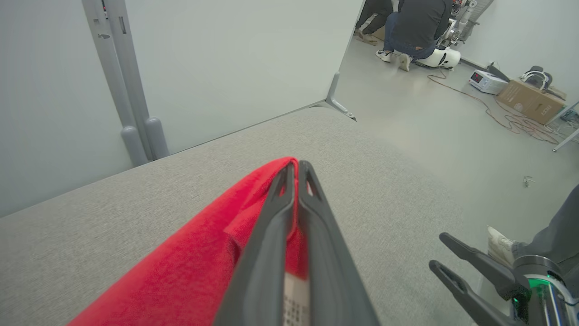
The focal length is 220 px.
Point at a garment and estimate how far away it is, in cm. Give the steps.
Location: (421, 26)
Edges: (398, 16), (447, 26)
Size in the image = √((447 − 398)² + (26 − 16)²) = 50 px
Actual size ≈ 48.5 cm
Depth = focal length × actual size / size in the image = 220 × 48.5 / 50 = 213.4 cm
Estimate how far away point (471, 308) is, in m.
0.17
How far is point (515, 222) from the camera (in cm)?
101.7
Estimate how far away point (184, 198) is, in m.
0.32
